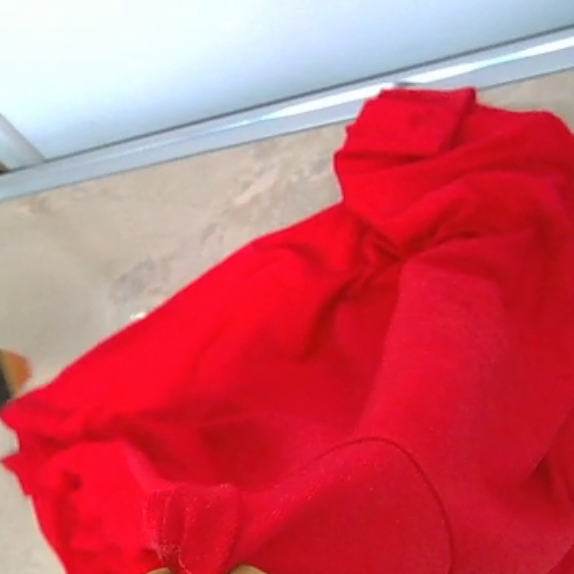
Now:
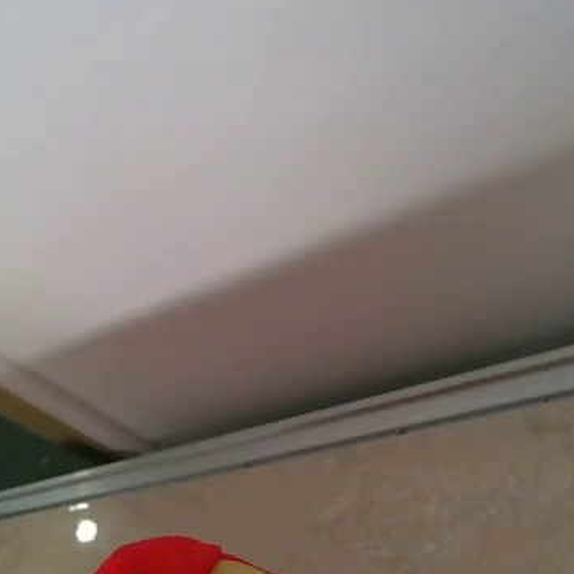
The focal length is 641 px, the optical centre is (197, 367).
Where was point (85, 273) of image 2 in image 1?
out of view
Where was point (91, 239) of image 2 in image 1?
out of view
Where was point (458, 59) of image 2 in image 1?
out of view
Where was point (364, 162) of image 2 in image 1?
out of view
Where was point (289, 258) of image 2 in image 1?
out of view
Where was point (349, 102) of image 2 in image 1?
out of view
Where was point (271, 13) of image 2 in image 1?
out of view
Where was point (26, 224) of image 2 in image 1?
out of view
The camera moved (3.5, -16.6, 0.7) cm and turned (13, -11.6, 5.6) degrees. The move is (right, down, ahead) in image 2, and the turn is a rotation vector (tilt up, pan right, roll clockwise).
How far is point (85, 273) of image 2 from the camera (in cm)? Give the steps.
Same point in image 1: out of view, so can't triangulate
Depth by eye: about 59.3 cm
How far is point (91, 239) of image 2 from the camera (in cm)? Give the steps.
Same point in image 1: out of view, so can't triangulate
Depth by eye: about 55.1 cm
